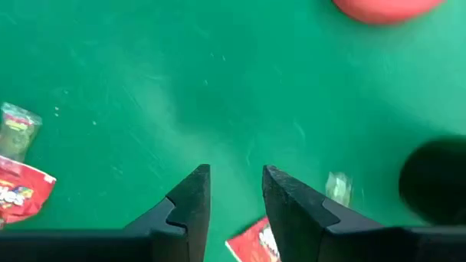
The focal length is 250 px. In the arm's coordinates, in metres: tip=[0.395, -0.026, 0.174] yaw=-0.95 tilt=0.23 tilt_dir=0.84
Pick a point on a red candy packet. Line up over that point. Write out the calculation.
Red candy packet: at (14, 187)
Where the gripper would land: (236, 131)
Offset right in the image ≈ -0.245 m
Offset up in the image ≈ -0.061 m
Image right, in the arm's axes = (cos(yaw), sin(yaw)) = (cos(-0.95), sin(-0.95)) = (0.582, -0.813)
Image up, in the arm's axes = (-sin(yaw), cos(yaw)) = (0.813, 0.582)
Move = offset right * image right + offset up * image up = -0.245 * (0.582, -0.813) + (-0.061) * (0.813, 0.582) = (-0.192, 0.164) m
Target = tip + move = (0.395, -0.026) + (-0.192, 0.164) = (0.203, 0.138) m
Distance to move = sqrt((-0.192)^2 + 0.164^2) = 0.253 m
Lined up before moving (within 0.02 m)? 0.253 >= 0.02, so no
